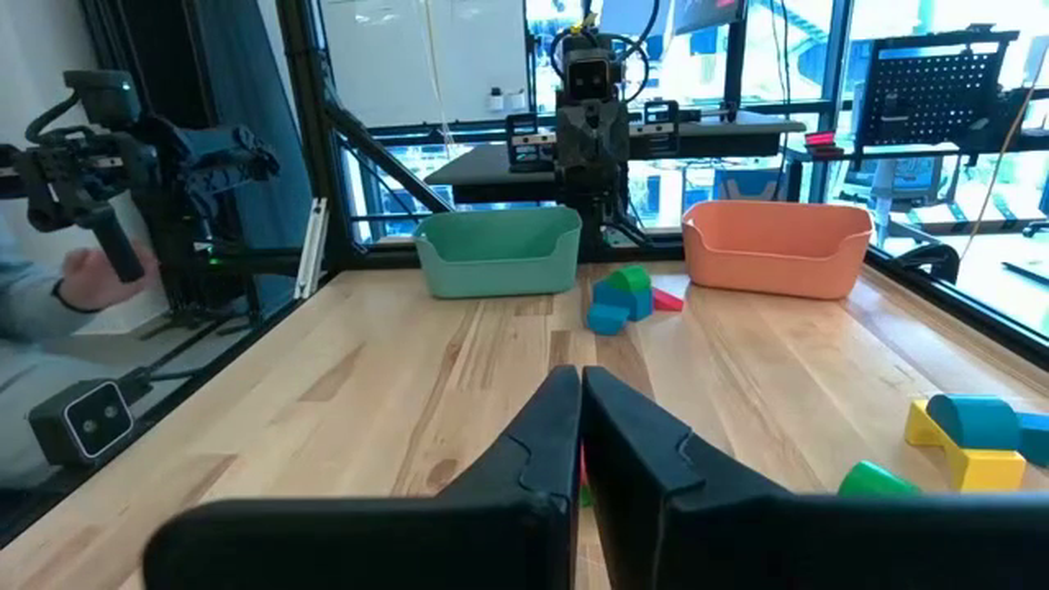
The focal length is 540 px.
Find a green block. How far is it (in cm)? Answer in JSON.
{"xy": [628, 279], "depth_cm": 55.2}
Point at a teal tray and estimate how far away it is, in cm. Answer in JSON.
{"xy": [512, 236], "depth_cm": 73.2}
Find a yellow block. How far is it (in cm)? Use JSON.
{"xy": [985, 469], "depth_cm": 30.0}
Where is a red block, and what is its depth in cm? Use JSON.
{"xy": [664, 302], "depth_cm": 58.8}
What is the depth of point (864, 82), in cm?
197.4
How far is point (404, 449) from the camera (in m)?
0.38
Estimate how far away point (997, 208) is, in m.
3.17
